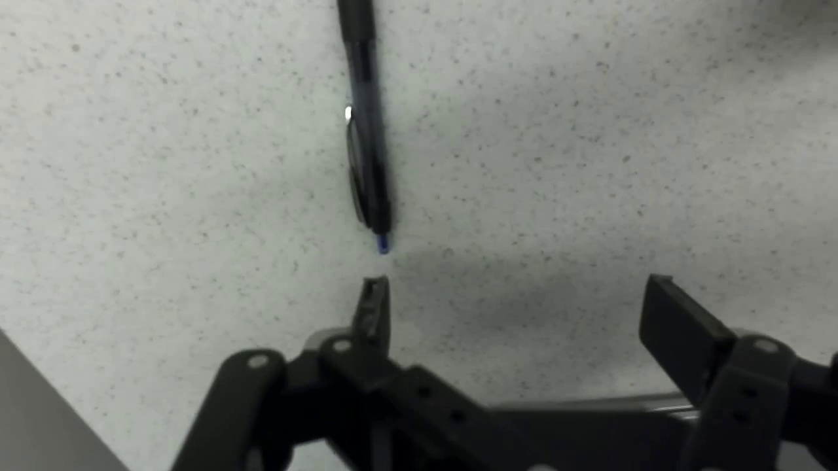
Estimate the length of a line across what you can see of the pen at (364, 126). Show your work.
Actual size ≈ 1.4 cm
Endpoints: (347, 128), (383, 125)
Apparent size = √((383 − 347)² + (128 − 125)²) = 36 px
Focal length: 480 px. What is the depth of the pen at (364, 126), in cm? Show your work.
Distance from the camera = focal length × actual size ÷ apparent size = 480 × 1.4 ÷ 36 = 18.7 cm
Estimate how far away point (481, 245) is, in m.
0.204
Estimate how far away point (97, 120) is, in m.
0.180
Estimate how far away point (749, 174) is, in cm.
19.1
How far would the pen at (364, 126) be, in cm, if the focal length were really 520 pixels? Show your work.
Distance from the camera = focal length × actual size ÷ apparent size = 520 × 1.4 ÷ 36 = 20.2 cm
